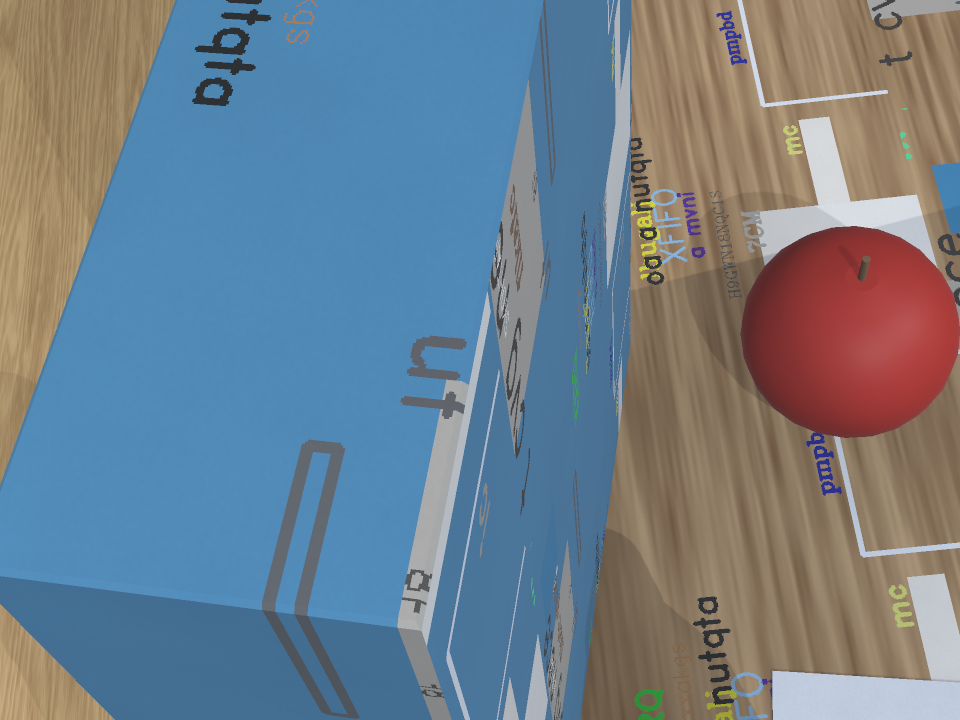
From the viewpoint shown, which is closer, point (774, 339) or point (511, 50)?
point (511, 50)

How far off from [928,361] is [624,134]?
12.9 centimetres

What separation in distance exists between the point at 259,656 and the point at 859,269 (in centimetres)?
31.3

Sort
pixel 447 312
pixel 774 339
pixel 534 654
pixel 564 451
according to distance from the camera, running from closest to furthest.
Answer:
1. pixel 447 312
2. pixel 534 654
3. pixel 564 451
4. pixel 774 339

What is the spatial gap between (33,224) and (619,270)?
3.627ft

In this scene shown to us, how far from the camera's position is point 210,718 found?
21.7cm

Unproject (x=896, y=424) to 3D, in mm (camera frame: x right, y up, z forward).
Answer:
(133, -21, 468)

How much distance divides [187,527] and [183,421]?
0.015m

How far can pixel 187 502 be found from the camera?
0.583ft

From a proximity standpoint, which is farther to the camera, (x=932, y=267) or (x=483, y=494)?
(x=932, y=267)

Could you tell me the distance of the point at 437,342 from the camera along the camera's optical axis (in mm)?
186

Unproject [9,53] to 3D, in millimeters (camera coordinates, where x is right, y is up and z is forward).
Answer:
(-494, 322, 1544)

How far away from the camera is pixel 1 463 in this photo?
1291 millimetres

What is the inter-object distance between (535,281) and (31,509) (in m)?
0.093

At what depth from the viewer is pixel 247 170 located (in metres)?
0.203

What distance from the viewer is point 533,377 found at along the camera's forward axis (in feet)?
0.817

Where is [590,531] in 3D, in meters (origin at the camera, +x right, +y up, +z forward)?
(0.031, -0.049, 0.418)

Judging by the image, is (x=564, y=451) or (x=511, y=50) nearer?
(x=511, y=50)

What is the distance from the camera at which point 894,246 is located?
1.522 ft

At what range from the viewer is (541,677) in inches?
12.45

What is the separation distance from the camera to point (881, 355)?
448 millimetres

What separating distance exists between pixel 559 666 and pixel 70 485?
7.91 inches

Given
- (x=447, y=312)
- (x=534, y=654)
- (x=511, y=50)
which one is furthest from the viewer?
(x=534, y=654)
